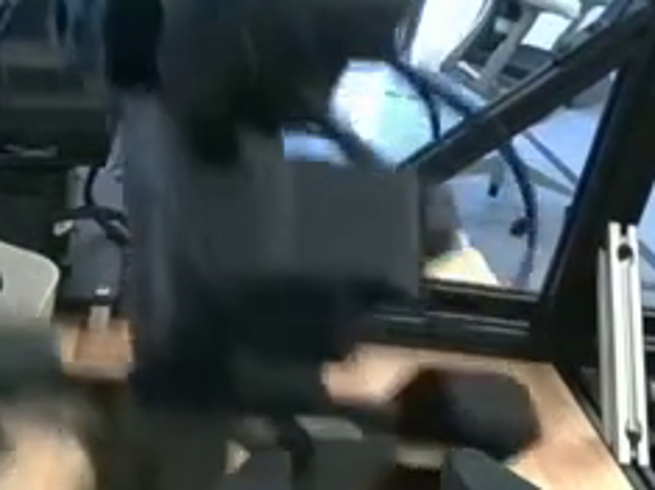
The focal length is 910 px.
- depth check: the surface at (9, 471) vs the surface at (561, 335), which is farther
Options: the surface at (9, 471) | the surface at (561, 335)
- the surface at (561, 335)
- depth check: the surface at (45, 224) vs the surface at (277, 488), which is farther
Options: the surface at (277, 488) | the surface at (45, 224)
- the surface at (45, 224)
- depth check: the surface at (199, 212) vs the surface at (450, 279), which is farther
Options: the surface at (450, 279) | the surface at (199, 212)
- the surface at (450, 279)
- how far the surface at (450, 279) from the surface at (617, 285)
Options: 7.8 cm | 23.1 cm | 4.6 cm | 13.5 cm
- 13.5 cm
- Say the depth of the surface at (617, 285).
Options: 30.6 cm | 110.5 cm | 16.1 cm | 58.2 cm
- 58.2 cm
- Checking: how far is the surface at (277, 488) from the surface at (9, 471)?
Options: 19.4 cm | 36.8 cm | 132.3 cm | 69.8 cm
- 36.8 cm
